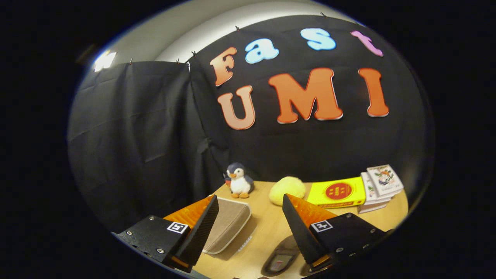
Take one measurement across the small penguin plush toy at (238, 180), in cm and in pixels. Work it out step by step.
Actual size ≈ 12.4 cm
Edges: (229, 183), (250, 177)
Apparent size = √((250 − 229)² + (183 − 177)²) = 22 px
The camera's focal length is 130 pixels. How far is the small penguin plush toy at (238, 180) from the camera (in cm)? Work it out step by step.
Depth = focal length × actual size ÷ apparent size = 130 × 12.4 ÷ 22 = 73.3 cm
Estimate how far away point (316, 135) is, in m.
0.65
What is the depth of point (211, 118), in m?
1.04
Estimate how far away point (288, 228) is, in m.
0.38
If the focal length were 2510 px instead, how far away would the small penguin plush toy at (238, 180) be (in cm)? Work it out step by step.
Depth = focal length × actual size ÷ apparent size = 2510 × 12.4 ÷ 22 = 1414.7 cm
